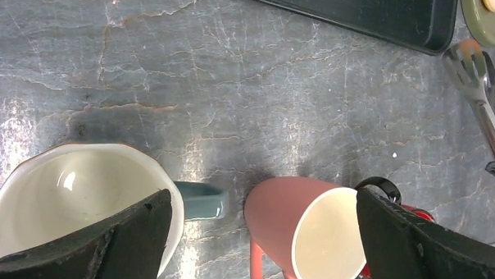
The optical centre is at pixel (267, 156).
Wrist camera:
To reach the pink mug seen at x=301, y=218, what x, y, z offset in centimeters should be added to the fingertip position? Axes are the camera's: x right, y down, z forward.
(2.6, 2.4, 7.3)
